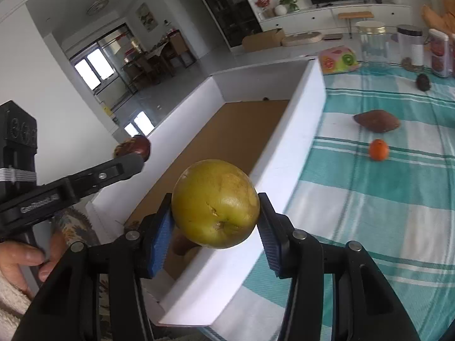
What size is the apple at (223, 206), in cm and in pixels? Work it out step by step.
True size ~ 4.4 cm
Edge pixels: (173, 190), (257, 218)
Size in pixels = sqrt((257 - 173)**2 + (218 - 190)**2) = 89 px
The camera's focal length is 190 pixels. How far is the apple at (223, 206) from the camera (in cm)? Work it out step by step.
Distance = focal length * true size / size in pixels = 190 * 4.4 / 89 = 9.4 cm
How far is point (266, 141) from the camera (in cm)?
37.4
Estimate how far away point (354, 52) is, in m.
0.41
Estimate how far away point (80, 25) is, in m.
3.02
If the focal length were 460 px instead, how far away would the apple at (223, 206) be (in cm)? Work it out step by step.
Distance = focal length * true size / size in pixels = 460 * 4.4 / 89 = 22.7 cm
